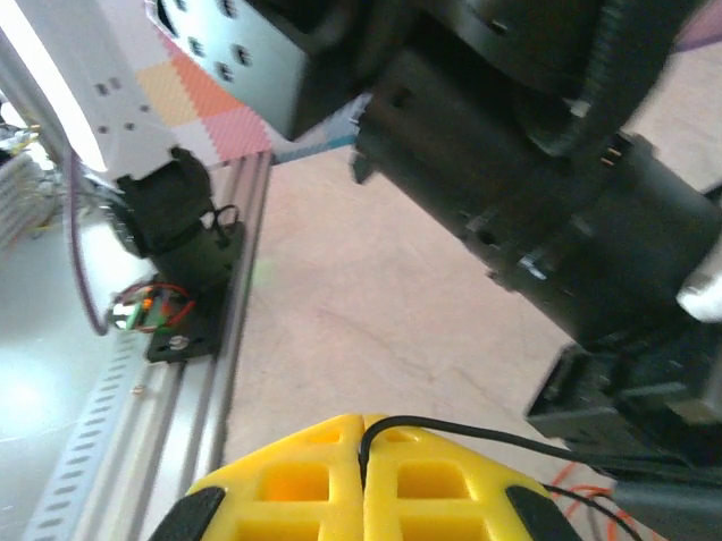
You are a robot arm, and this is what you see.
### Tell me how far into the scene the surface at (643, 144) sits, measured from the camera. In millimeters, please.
~127 millimeters

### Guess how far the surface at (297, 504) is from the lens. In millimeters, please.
~60 millimeters

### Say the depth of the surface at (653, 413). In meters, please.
~0.115 meters

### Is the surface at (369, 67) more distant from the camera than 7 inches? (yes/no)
no

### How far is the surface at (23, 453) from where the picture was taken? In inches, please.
~13.8 inches

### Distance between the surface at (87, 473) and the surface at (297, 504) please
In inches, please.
~13.4 inches

